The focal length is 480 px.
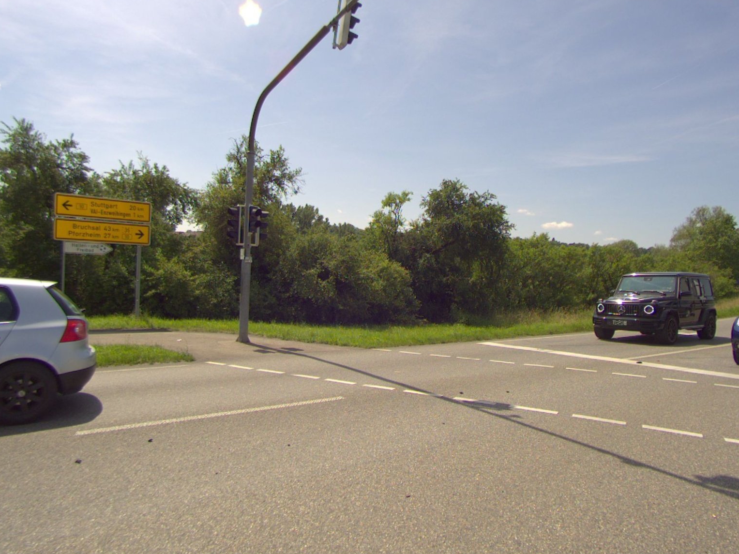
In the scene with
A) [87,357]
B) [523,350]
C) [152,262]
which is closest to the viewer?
[87,357]

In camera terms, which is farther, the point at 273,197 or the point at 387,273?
the point at 387,273

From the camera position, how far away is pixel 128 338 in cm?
536

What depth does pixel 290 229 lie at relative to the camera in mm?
21500

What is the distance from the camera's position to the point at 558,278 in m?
31.5

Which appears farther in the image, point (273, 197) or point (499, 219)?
point (499, 219)

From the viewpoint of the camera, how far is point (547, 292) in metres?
32.4

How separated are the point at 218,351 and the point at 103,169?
13.2m

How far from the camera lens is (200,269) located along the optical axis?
18481 mm

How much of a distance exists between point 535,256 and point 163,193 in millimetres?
21142

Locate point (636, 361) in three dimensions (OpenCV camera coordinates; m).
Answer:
(5.13, 1.56, 9.43)

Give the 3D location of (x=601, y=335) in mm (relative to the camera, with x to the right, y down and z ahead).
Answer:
(6865, 1656, 14504)

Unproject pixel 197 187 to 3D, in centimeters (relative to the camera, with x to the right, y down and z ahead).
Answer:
(-776, -390, 2117)

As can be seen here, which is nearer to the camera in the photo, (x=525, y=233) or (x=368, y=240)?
(x=368, y=240)

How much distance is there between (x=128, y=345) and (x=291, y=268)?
15037 mm

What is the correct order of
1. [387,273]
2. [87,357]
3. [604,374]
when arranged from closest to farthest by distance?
[87,357]
[604,374]
[387,273]

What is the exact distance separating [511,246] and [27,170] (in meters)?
25.8

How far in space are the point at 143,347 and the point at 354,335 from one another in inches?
284

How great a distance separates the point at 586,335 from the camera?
14.4 m

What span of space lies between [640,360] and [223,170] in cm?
1745

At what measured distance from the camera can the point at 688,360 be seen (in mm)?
9819

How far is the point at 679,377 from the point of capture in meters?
7.98

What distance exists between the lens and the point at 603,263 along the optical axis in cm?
3802
